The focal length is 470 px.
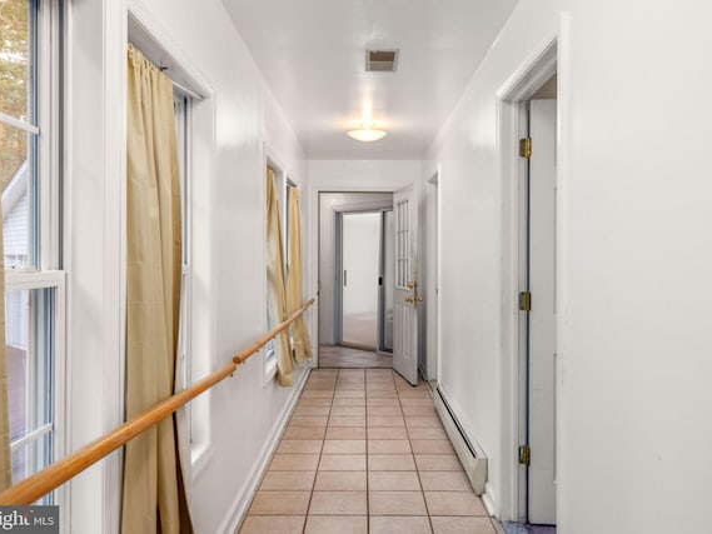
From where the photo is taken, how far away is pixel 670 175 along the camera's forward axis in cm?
103

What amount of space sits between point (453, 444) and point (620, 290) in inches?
89.0

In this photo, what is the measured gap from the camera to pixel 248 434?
2.66m

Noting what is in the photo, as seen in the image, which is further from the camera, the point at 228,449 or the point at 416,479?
the point at 416,479

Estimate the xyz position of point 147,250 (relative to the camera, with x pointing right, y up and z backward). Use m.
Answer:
(-0.60, 0.05, -1.37)

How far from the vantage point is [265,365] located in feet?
10.6

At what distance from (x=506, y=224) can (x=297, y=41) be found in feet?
4.85

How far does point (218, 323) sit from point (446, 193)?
8.34ft

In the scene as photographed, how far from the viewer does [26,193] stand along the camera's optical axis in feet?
3.65

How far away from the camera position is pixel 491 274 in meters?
2.53

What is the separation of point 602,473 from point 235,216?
1903 millimetres

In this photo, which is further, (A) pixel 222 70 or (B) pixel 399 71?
(B) pixel 399 71

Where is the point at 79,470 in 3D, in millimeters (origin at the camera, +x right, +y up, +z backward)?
(-561, -415, -973)

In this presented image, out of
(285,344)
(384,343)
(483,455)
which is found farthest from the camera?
(384,343)

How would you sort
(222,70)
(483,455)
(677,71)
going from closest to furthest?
(677,71), (222,70), (483,455)

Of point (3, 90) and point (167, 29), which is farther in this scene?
point (167, 29)

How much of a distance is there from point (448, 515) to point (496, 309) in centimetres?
111

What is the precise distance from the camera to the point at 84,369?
1193 millimetres

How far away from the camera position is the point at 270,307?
3711 mm

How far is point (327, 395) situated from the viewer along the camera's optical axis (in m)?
4.62

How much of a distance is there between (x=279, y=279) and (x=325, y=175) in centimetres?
234

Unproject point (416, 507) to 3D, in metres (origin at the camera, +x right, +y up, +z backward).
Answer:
(0.33, -1.30, -2.51)

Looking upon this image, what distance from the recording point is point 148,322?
53.6 inches
